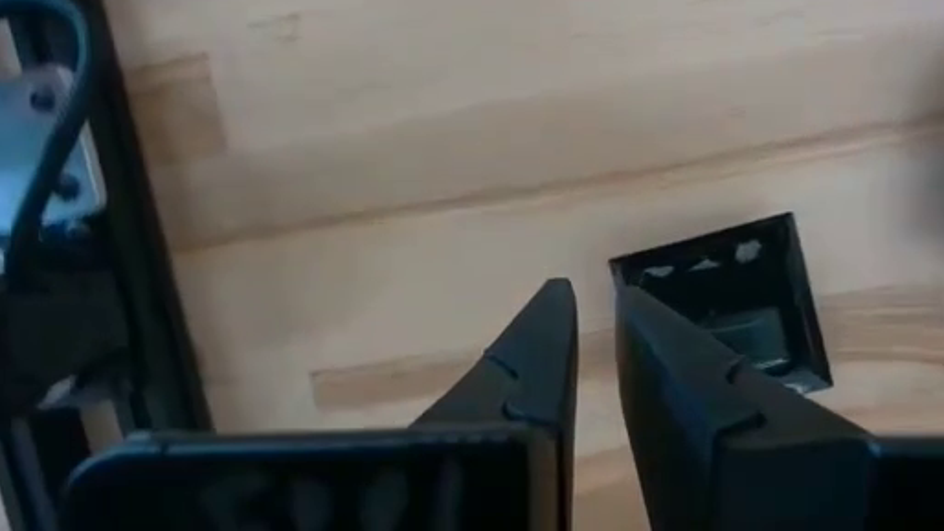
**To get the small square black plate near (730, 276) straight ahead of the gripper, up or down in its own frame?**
down

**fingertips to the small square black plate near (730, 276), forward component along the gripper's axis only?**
85 mm

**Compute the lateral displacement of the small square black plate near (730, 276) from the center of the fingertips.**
right 52 mm

